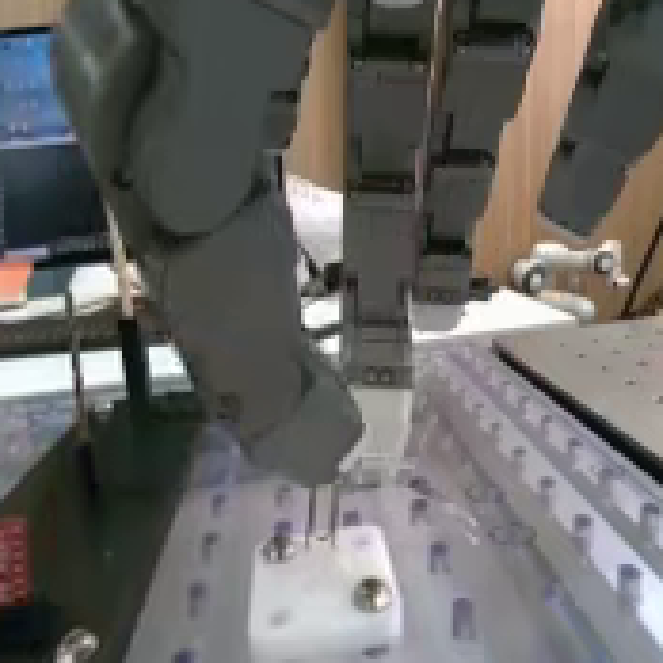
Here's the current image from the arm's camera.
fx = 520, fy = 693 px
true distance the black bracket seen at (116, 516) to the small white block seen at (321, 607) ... 9.2 cm.
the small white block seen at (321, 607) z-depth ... 13.4 cm.
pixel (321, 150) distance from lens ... 254.5 cm.
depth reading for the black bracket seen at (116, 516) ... 18.9 cm.
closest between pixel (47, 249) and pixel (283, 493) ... Pixel (283, 493).
